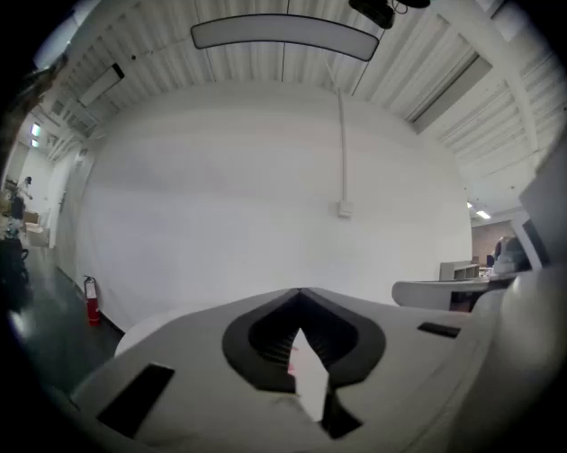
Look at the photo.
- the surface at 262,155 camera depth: 779mm
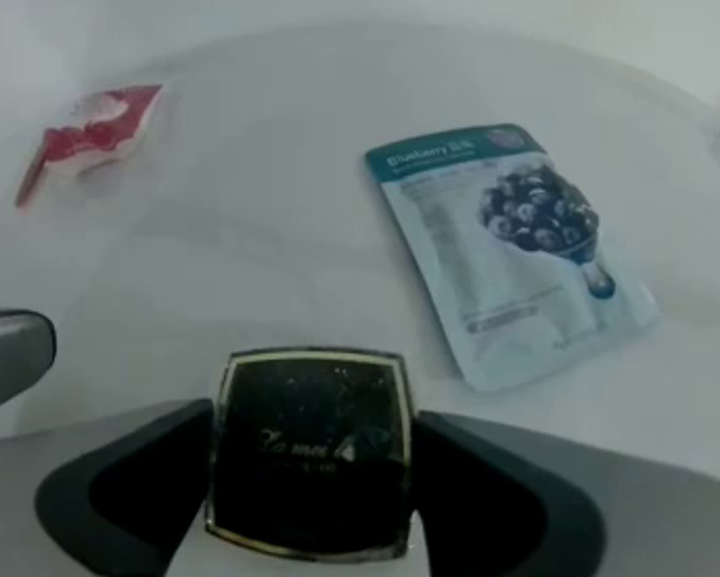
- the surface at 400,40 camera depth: 263mm
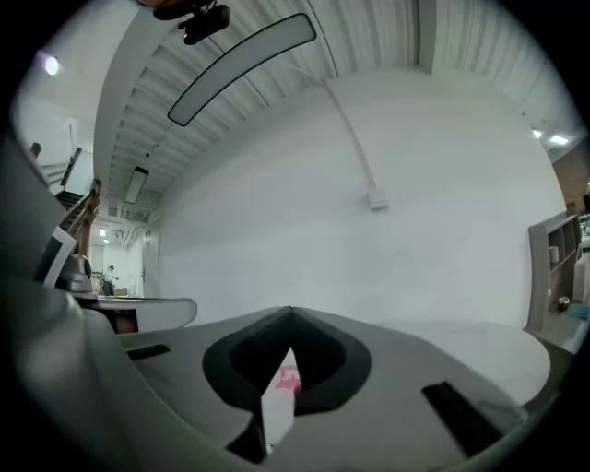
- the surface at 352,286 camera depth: 604mm
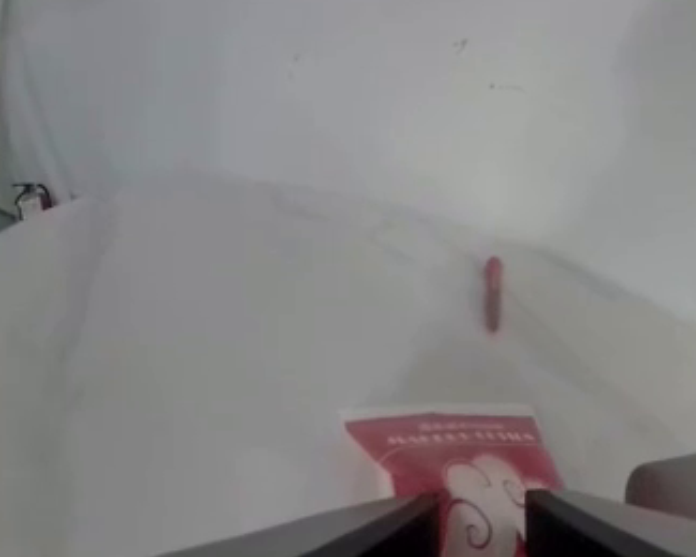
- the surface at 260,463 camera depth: 127mm
